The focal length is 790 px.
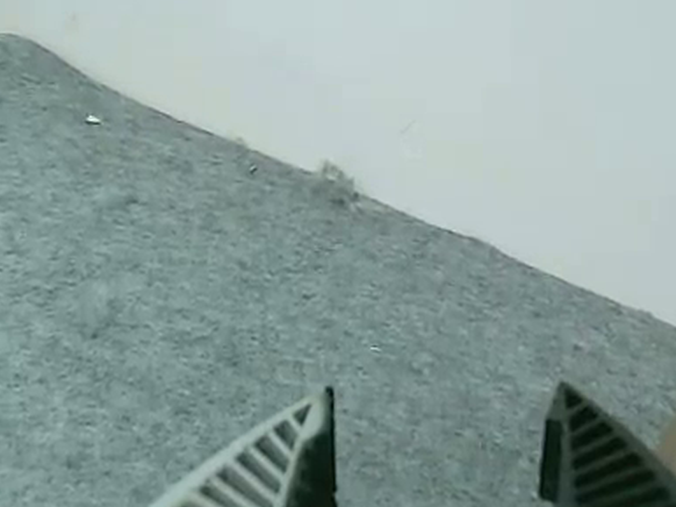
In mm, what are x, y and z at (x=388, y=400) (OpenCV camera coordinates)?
(23, 67, 356)

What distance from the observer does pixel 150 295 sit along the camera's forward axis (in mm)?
395

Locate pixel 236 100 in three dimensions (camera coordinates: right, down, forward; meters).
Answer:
(-0.068, -0.104, 0.555)

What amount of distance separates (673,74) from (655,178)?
0.196 ft

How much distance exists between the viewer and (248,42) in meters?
0.53

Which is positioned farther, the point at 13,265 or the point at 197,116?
the point at 197,116

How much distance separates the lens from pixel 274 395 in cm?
34.6

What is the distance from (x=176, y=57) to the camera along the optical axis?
22.14 inches

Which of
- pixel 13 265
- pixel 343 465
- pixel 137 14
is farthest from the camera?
pixel 137 14

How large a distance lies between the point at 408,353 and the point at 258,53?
0.805 ft

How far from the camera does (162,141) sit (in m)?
0.54

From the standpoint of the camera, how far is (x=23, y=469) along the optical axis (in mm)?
291

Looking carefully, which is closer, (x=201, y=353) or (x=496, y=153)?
(x=201, y=353)

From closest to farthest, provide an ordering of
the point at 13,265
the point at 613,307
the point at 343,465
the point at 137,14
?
1. the point at 343,465
2. the point at 13,265
3. the point at 613,307
4. the point at 137,14

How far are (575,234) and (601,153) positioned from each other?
0.178 ft

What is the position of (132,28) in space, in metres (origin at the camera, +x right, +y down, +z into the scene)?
(-0.139, -0.153, 0.569)

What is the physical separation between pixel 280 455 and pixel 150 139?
0.45m

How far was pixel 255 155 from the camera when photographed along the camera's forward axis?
0.55 metres

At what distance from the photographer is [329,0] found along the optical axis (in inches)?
19.56

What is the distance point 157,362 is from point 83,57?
32.5cm

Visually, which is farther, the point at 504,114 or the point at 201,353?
the point at 504,114

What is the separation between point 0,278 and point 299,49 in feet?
0.77

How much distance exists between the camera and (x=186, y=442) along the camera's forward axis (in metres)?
0.31
